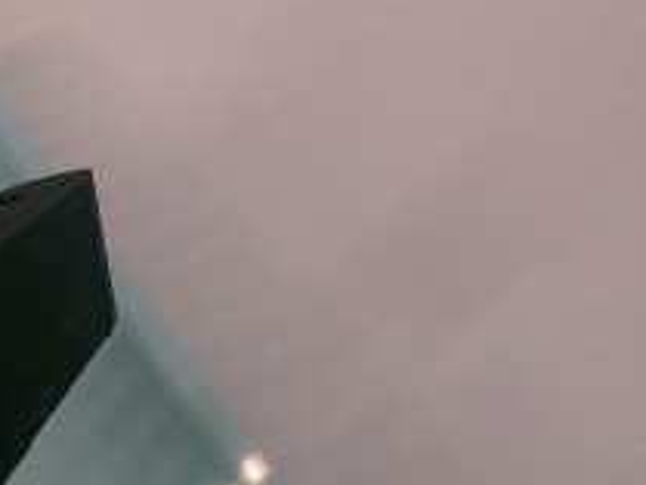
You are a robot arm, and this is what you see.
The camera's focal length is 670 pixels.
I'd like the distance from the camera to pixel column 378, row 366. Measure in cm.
21.7cm
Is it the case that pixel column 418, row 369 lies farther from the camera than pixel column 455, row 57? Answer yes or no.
No
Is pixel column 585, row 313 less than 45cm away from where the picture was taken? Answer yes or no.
Yes
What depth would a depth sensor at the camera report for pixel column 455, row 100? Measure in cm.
26.3cm
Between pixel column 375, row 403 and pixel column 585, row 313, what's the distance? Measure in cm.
7.6cm
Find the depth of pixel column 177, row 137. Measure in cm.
26.5cm
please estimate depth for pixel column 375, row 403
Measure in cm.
21.1cm
